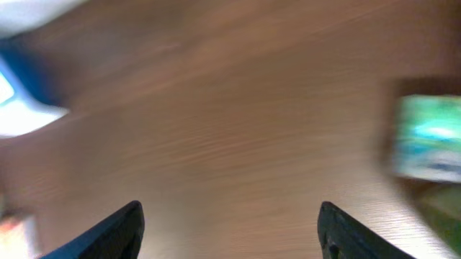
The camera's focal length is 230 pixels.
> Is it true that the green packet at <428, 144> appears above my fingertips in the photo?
yes
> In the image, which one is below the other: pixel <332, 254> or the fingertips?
pixel <332, 254>
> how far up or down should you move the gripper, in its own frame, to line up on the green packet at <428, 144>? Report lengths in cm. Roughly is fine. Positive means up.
-3
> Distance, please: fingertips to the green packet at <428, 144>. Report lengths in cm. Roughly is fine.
21
